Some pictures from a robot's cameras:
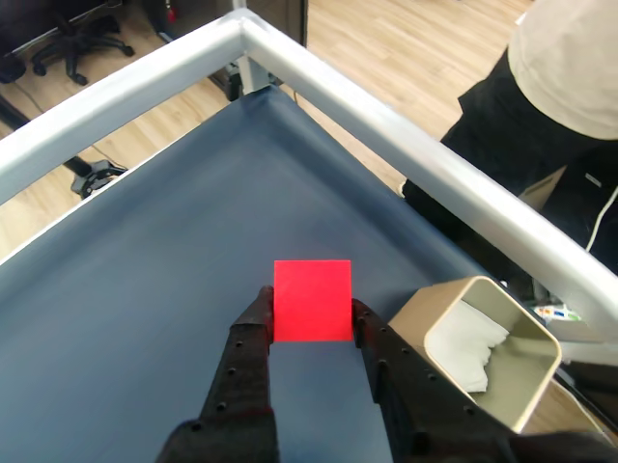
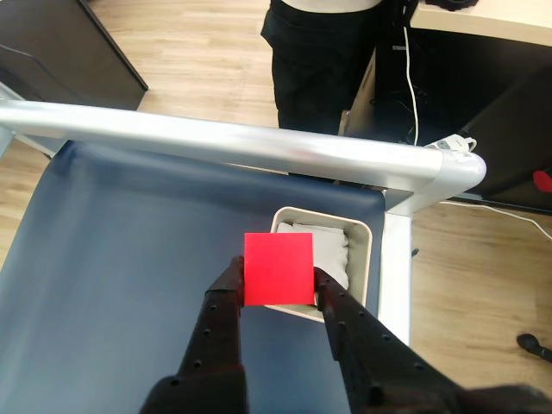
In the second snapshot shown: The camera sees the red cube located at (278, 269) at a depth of 12.0 centimetres.
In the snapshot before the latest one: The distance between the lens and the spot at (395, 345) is 8.8 centimetres.
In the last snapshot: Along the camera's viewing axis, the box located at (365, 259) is 15.7 centimetres out.
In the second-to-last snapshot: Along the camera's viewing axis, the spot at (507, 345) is 20.0 centimetres out.
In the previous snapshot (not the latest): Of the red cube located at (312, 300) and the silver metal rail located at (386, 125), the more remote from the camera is the silver metal rail.
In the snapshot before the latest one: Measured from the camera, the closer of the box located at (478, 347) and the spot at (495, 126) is the box located at (478, 347).
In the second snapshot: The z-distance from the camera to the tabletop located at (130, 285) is 24.2 centimetres.
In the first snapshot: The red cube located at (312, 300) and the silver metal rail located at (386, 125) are 17.1 centimetres apart.
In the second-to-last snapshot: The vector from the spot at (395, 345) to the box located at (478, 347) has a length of 18.1 centimetres.
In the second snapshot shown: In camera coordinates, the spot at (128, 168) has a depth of 28.6 centimetres.
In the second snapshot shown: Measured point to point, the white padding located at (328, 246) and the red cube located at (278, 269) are 10.4 centimetres apart.
